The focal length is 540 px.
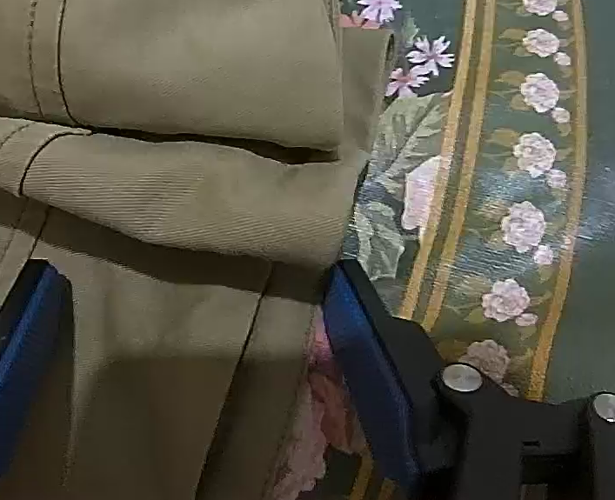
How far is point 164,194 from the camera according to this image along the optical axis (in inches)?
3.87

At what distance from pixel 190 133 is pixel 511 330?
7.9 cm

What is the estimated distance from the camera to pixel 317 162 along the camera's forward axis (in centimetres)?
11.4

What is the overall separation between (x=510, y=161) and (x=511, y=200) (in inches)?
0.41

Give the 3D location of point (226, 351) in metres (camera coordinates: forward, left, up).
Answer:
(0.107, 0.016, -0.021)

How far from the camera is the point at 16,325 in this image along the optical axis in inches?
3.28

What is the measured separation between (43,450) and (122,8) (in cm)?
9.1

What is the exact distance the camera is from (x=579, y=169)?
11.9 cm

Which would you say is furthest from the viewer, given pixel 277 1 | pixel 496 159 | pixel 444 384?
pixel 496 159

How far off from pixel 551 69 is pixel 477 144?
1.40 inches

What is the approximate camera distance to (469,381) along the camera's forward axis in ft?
0.274

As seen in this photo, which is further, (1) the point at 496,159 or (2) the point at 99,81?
(1) the point at 496,159

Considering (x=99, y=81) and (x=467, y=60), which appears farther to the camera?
(x=467, y=60)

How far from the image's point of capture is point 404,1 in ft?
0.482

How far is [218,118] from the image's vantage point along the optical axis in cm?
10.1

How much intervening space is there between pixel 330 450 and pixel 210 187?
2.30 inches

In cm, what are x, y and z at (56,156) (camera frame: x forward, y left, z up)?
(9.5, 4.8, 1.7)

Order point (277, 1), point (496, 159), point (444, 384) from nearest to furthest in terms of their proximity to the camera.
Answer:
point (444, 384) → point (277, 1) → point (496, 159)

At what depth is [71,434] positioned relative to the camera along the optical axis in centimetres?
9.7

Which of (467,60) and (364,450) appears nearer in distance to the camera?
(364,450)

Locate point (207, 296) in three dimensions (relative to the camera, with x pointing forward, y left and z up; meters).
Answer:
(0.110, 0.020, -0.010)

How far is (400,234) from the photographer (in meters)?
0.120

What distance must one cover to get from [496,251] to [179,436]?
7.6 centimetres
